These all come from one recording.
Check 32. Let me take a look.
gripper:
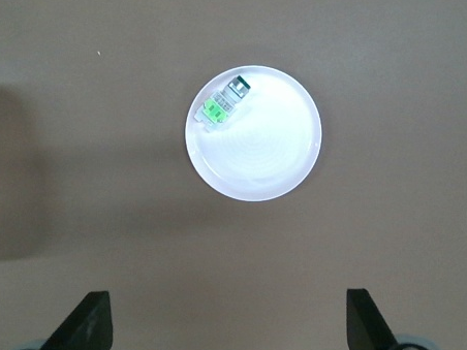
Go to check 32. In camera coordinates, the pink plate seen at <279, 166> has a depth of 0.558 meters.
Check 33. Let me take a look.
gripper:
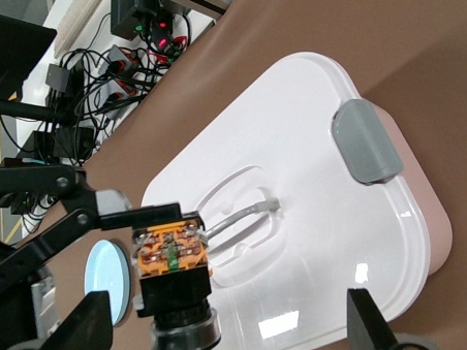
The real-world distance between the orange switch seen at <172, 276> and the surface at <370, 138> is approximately 0.172 meters.
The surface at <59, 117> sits 1.131 meters from the camera.
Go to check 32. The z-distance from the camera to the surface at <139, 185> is 0.584 meters.
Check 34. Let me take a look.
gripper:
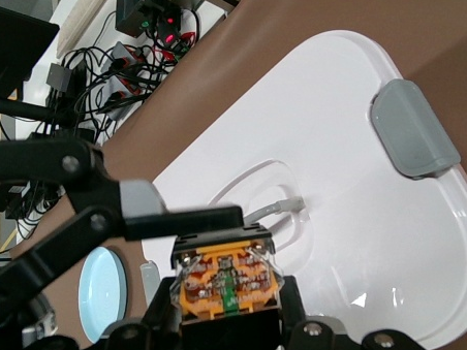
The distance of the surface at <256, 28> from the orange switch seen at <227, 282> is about 0.503 meters.
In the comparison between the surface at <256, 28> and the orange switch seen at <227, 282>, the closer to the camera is the orange switch seen at <227, 282>.
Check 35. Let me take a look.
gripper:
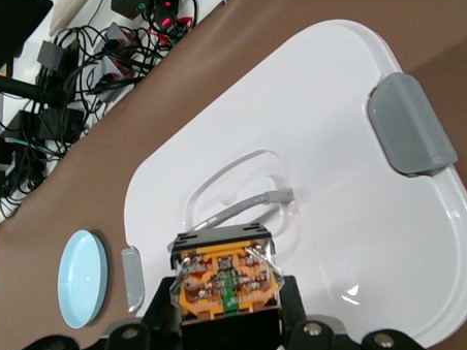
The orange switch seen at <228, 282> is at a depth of 0.136 meters.
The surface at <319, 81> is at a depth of 0.285 meters.
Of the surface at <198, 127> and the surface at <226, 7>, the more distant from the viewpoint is the surface at <226, 7>.
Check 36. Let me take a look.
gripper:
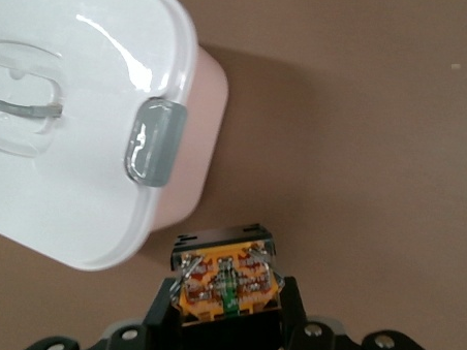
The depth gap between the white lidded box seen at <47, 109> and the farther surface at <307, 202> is 0.075 meters.
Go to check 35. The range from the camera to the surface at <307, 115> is 0.291 meters.
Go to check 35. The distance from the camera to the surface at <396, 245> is 0.232 meters.
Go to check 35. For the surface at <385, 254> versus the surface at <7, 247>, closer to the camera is the surface at <385, 254>.
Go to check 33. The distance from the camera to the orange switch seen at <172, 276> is 0.200 meters.
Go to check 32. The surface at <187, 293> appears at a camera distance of 0.610 meters.
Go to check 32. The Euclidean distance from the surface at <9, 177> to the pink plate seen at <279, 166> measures 0.392 meters.
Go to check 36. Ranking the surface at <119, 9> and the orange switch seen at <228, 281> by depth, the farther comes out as the surface at <119, 9>.
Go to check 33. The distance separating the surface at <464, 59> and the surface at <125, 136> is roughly 0.692 meters.
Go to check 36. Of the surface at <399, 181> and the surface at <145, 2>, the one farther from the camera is the surface at <399, 181>.
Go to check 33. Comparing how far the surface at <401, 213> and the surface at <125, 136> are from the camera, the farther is the surface at <125, 136>.
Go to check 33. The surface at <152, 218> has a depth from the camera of 0.210 meters.
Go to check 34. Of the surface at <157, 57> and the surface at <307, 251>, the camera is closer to the surface at <307, 251>.
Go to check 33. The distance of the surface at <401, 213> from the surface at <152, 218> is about 0.168 meters.
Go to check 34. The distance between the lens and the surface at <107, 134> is 0.937 meters.
